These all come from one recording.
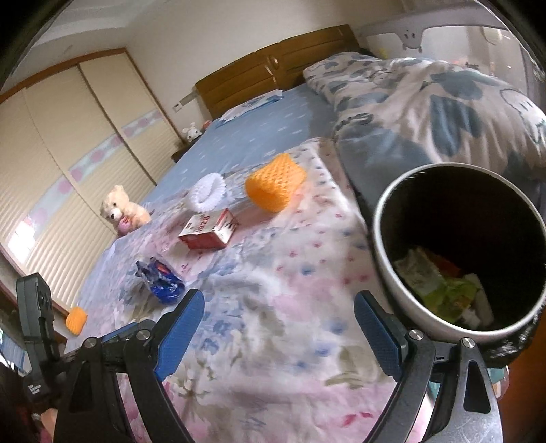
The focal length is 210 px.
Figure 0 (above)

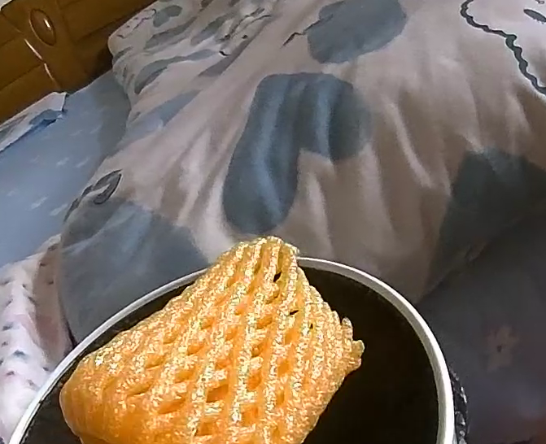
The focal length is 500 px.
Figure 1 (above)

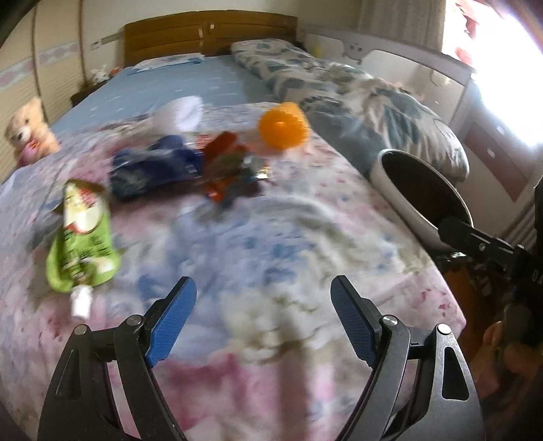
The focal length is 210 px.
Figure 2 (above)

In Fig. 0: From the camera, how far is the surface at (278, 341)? 157 millimeters.
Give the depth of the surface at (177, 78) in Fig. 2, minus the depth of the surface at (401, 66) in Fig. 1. 570 millimeters.
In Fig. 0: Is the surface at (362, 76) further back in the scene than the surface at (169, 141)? No.
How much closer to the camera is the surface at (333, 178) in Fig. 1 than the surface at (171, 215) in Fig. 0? 148 millimeters.
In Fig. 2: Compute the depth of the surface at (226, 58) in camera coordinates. 1424 millimeters.
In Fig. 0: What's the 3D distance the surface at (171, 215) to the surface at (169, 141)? 2274 millimeters.
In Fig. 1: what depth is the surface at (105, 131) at 1186 millimeters.
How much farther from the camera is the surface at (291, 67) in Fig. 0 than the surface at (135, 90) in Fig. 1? 601 millimeters.
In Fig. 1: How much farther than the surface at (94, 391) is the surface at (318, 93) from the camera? 261 millimeters.
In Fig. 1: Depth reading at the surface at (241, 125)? 390 millimeters.
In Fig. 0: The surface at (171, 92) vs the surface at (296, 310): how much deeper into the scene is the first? 1709 millimeters.
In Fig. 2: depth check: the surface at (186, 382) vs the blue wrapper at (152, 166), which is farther The blue wrapper at (152, 166).
